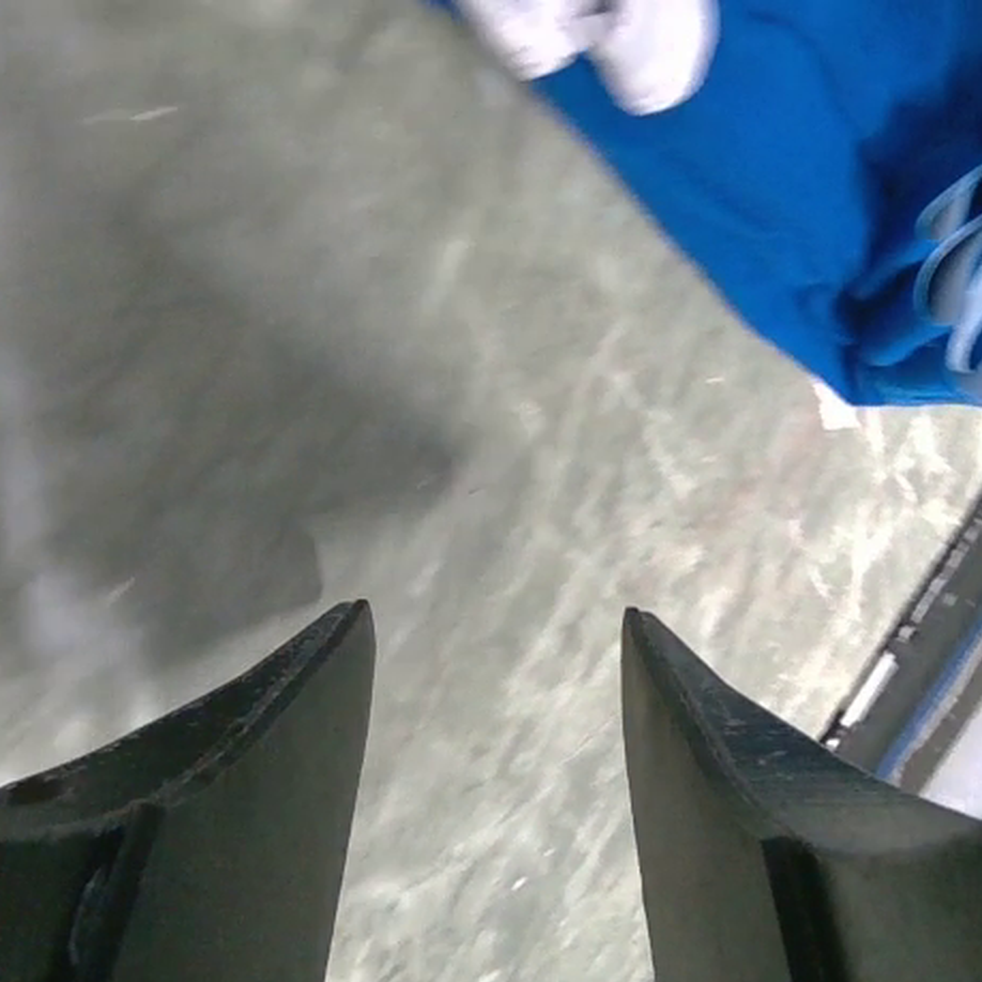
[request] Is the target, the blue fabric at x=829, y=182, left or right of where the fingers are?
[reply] right
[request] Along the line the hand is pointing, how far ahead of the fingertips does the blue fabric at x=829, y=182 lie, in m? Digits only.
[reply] 0.075
